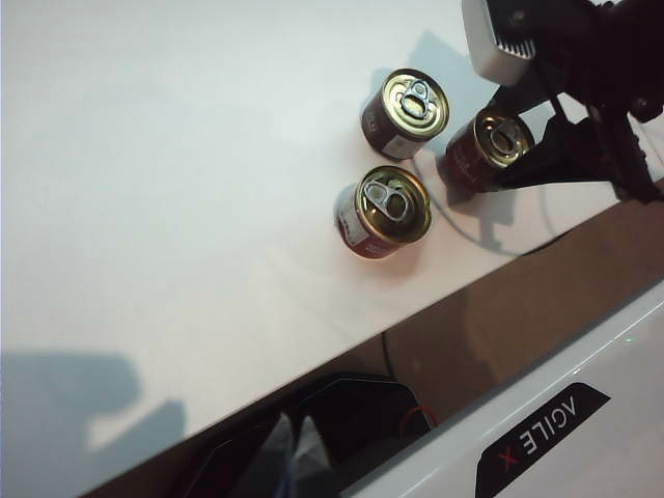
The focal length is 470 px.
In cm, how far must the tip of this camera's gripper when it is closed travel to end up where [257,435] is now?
83.8

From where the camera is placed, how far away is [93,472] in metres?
0.231

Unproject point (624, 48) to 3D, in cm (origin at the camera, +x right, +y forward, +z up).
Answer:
(15.1, 25.2, 10.8)

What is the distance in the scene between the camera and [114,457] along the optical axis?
23.6cm

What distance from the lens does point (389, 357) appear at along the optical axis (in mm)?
1127

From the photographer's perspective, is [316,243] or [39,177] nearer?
[39,177]

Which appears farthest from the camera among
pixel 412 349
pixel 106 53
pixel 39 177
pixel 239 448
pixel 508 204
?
pixel 412 349

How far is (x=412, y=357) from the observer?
1.151m

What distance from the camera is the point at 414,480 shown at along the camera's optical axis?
0.963 feet

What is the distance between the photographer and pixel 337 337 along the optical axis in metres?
0.298

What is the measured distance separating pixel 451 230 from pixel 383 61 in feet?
0.480

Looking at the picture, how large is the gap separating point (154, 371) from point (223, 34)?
22.9 cm

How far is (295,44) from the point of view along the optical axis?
13.76 inches

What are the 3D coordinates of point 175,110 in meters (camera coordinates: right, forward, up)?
(-0.105, 0.300, 0.089)

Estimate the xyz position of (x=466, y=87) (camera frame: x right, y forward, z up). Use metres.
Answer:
(0.107, 0.404, 0.139)

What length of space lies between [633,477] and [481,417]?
14.1 cm

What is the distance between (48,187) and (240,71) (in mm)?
144

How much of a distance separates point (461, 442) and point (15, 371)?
26.3 centimetres

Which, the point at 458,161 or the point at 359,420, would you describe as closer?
the point at 458,161

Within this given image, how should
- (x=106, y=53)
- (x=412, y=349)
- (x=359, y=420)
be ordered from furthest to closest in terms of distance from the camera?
1. (x=412, y=349)
2. (x=359, y=420)
3. (x=106, y=53)

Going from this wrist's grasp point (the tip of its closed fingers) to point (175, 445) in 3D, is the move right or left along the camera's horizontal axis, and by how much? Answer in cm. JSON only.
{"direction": "left", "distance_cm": 7.8}

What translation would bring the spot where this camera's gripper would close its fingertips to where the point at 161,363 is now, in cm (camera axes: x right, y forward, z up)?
(-8.8, 16.1, -2.4)

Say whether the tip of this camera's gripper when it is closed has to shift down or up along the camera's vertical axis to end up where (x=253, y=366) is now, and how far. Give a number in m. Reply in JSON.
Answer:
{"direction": "down", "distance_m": 0.030}

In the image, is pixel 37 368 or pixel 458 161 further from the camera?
pixel 458 161

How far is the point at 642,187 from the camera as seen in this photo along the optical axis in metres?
0.247

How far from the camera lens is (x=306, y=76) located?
0.345 metres

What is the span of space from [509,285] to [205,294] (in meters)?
1.203
